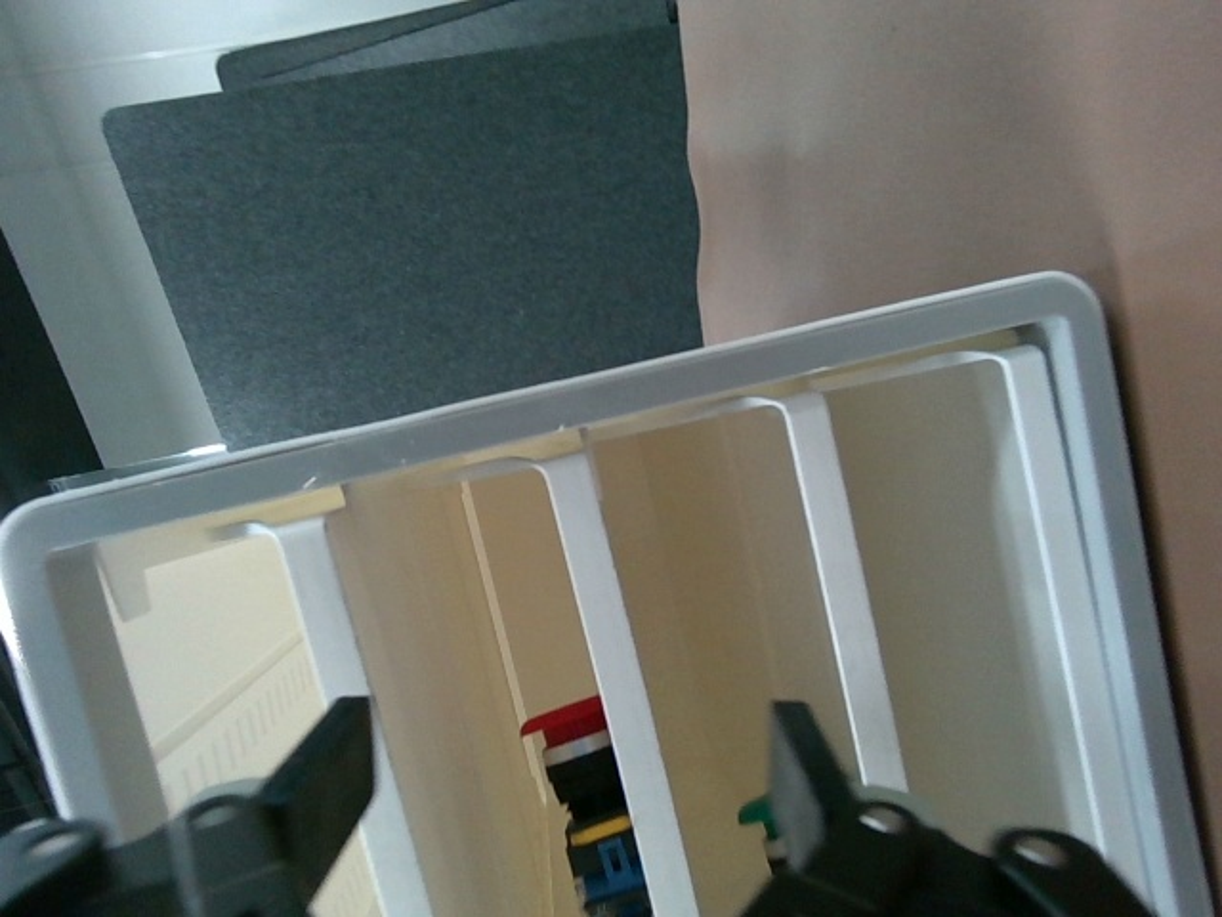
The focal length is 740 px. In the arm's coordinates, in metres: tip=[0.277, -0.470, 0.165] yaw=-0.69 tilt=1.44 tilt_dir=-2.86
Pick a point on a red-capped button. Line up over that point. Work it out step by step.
Red-capped button: at (575, 726)
Where the gripper would land: right of the image
Offset right in the image ~ -0.023 m
Offset up in the image ~ -0.097 m
Image right, in the arm's axes = (cos(yaw), sin(yaw)) = (cos(-0.69), sin(-0.69)) = (0.771, -0.637)
Image up, in the arm's axes = (-sin(yaw), cos(yaw)) = (0.637, 0.771)
Move = offset right * image right + offset up * image up = -0.023 * (0.771, -0.637) + (-0.097) * (0.637, 0.771) = (-0.080, -0.060) m
Goal = tip + move = (0.277, -0.470) + (-0.080, -0.060) = (0.197, -0.530) m
Length of the move = sqrt((-0.080)**2 + (-0.060)**2) = 0.100 m
Already lined up (within 0.02 m)? 0.100 >= 0.02, so no
